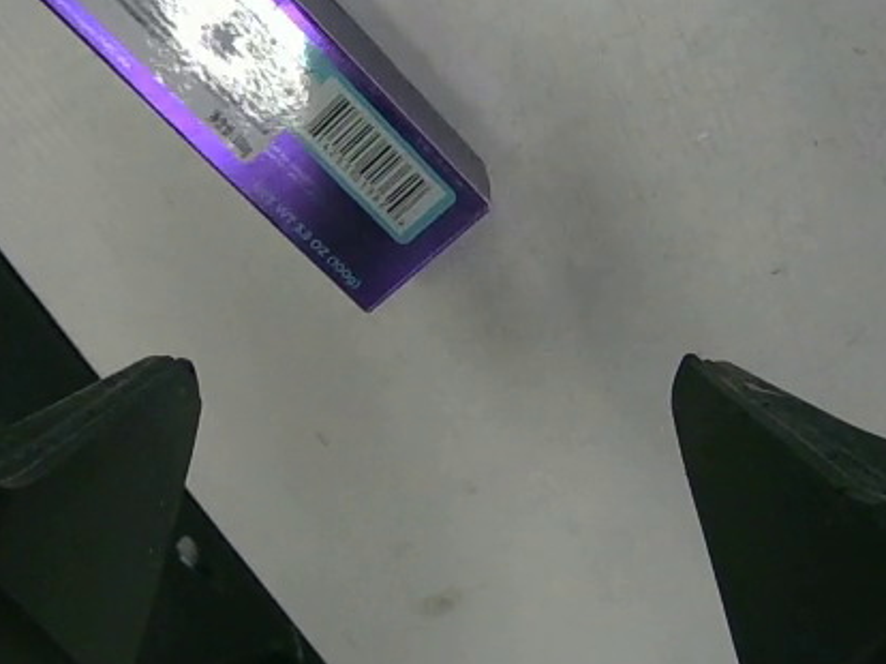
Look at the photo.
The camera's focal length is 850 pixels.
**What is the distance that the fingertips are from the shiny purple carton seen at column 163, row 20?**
11.7 cm.

